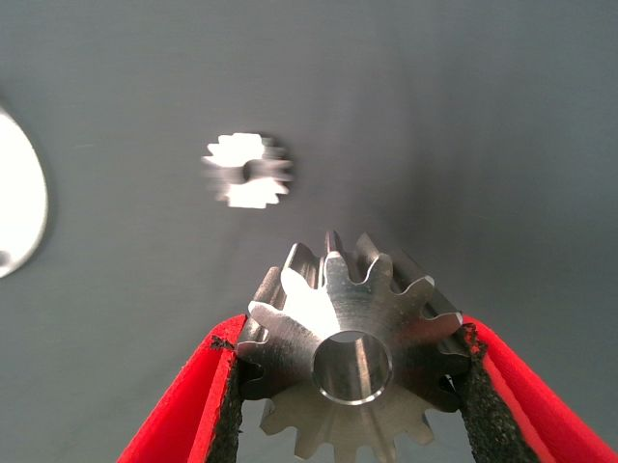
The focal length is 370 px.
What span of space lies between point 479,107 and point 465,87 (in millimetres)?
15

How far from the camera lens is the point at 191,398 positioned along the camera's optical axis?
6.7cm

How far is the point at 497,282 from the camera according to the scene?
0.25 metres

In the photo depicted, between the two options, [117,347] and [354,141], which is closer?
[354,141]

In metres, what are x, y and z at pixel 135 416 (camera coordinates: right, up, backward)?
(-0.139, -0.147, -0.284)

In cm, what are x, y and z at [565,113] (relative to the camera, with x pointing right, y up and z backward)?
(14.9, 6.7, -21.8)

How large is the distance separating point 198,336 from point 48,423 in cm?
14.6

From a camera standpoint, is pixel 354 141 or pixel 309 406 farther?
pixel 354 141

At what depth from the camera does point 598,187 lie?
0.23 meters

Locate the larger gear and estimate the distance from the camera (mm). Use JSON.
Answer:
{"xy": [351, 362], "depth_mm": 85}

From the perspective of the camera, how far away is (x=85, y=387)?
0.28 m

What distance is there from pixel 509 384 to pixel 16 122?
278 millimetres

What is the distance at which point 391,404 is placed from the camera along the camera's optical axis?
0.08 meters

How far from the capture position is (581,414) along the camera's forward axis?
27.4cm

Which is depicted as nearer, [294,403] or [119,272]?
[294,403]

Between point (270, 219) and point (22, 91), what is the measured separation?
6.40 inches

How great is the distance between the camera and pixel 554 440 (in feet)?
0.20

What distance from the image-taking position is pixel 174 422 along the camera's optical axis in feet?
0.20
